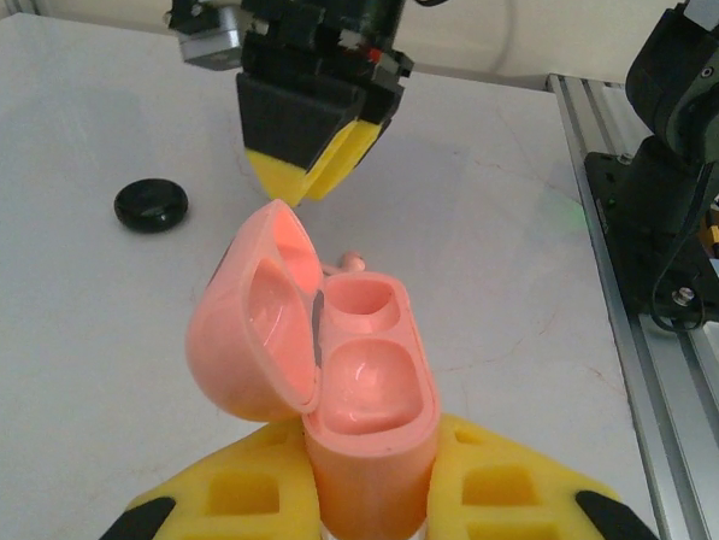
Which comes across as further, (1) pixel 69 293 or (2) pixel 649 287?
(2) pixel 649 287

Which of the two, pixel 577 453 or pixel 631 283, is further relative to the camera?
pixel 631 283

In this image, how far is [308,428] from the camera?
0.070 m

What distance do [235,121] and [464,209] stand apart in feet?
0.779

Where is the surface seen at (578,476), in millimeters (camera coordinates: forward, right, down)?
(66, 31, 29)

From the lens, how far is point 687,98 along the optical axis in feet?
0.897

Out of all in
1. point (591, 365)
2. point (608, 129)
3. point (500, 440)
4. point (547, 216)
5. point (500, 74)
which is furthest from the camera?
point (500, 74)

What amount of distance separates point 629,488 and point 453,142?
0.325 m

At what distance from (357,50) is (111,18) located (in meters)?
0.620

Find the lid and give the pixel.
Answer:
(253, 318)

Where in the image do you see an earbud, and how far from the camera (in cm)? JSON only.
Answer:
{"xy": [353, 263], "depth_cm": 31.0}

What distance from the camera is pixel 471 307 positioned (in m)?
0.304

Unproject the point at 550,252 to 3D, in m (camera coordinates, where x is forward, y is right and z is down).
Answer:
(0.349, 0.142, -0.013)

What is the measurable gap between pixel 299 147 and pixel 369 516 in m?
0.188

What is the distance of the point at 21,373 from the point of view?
0.823 ft

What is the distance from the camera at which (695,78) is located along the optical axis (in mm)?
266

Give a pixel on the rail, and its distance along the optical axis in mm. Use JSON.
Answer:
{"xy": [656, 377], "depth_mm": 276}

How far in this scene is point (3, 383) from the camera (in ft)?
0.806

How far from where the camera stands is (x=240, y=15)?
0.256 metres

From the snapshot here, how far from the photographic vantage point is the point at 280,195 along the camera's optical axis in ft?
0.828
